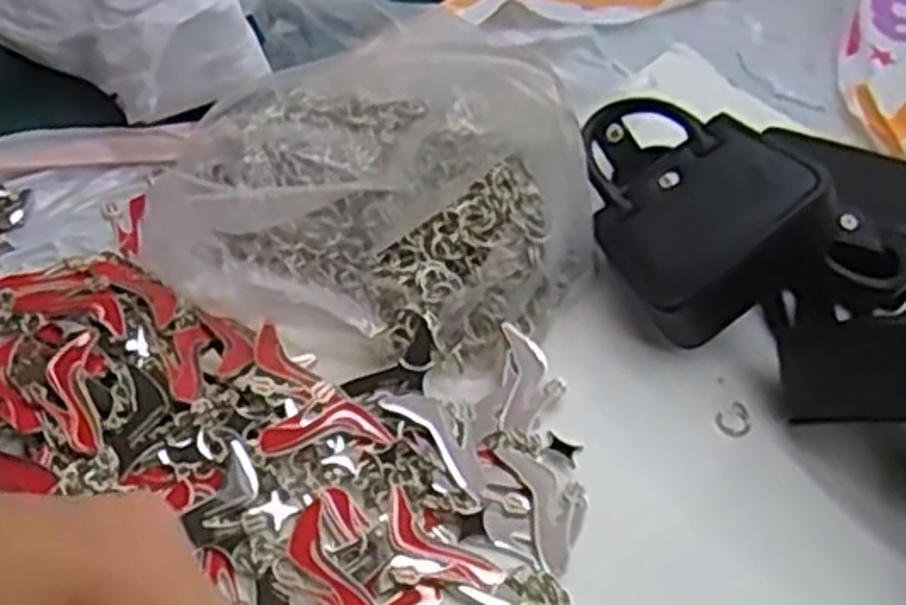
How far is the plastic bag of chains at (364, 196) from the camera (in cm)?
39.7
